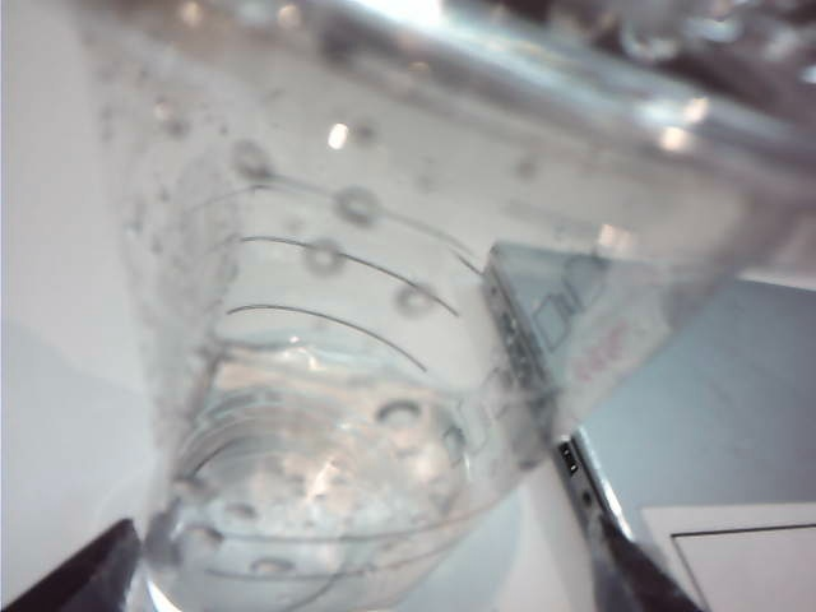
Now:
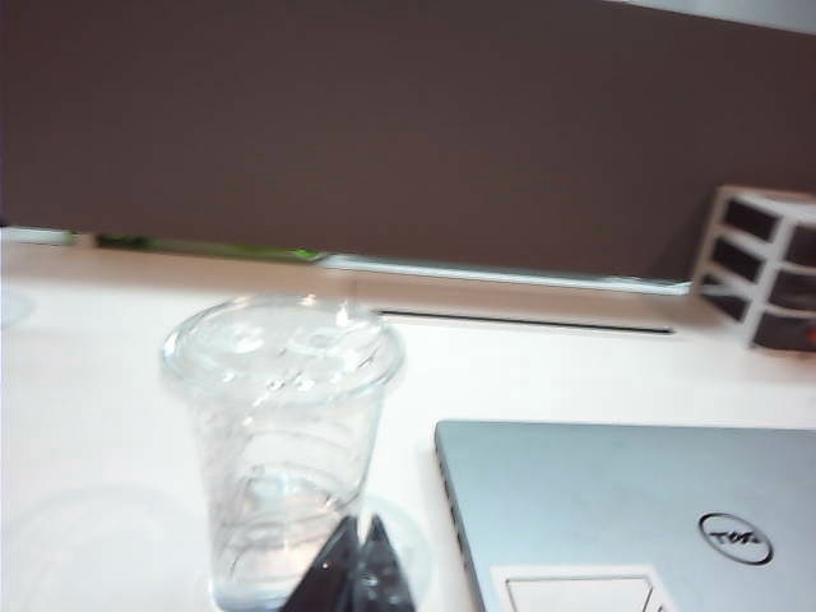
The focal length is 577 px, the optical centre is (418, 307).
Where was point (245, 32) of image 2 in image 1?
out of view
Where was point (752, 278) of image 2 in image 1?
out of view
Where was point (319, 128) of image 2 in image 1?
out of view
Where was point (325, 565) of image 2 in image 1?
on the gripper
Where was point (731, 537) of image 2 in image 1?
out of view
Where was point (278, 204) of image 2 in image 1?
out of view
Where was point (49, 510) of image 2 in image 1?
out of view
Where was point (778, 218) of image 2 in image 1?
out of view
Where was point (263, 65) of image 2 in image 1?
out of view
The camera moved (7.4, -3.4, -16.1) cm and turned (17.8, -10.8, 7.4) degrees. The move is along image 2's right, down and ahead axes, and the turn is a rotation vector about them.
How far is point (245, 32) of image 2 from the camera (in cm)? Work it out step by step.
Same point in image 1: out of view, so can't triangulate
Depth ≈ 60.6 cm
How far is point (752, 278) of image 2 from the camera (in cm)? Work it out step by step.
Same point in image 1: out of view, so can't triangulate
Depth ≈ 65.4 cm
